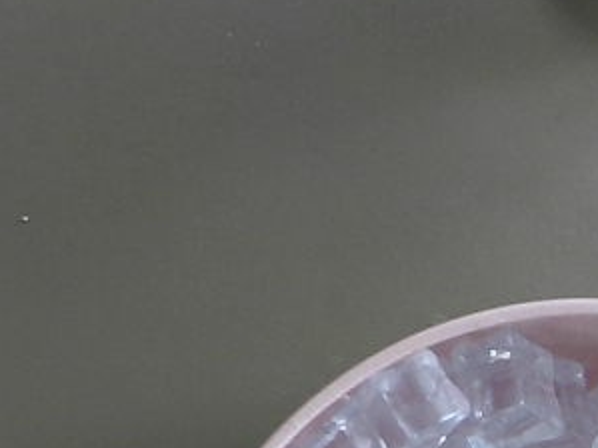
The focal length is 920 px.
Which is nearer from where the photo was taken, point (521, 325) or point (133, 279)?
point (521, 325)

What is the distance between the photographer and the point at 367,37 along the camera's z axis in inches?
12.36

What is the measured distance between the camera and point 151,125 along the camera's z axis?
1.025ft

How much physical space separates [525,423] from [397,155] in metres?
0.104

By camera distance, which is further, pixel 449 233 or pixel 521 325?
pixel 449 233

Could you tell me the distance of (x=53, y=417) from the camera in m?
0.309

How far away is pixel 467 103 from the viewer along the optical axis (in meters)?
0.313

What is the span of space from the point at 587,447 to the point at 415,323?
0.251ft

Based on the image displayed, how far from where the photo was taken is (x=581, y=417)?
247mm

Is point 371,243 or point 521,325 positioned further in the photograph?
point 371,243

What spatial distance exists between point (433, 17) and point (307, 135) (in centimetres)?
5.9

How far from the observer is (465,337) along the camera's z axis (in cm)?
22.2

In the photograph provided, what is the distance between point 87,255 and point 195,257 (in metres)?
0.036

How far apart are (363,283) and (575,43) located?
0.358 feet

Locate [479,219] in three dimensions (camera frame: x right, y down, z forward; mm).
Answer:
(60, -2, 312)

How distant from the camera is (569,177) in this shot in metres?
0.313

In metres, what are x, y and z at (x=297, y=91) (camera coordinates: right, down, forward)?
(-0.001, -0.045, 0.313)

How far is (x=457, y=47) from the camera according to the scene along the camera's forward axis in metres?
0.314

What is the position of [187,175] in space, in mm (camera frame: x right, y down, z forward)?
(-38, -17, 312)

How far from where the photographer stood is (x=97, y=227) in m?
0.311

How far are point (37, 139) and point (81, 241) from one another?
1.50 inches
